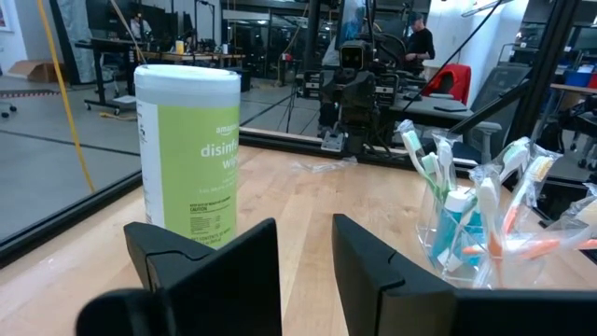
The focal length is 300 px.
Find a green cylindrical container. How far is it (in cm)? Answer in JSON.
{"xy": [187, 94], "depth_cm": 28.4}
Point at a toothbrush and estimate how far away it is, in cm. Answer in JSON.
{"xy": [539, 167], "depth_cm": 33.2}
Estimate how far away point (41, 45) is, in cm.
500.8
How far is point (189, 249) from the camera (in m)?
0.076
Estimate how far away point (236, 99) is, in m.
0.320
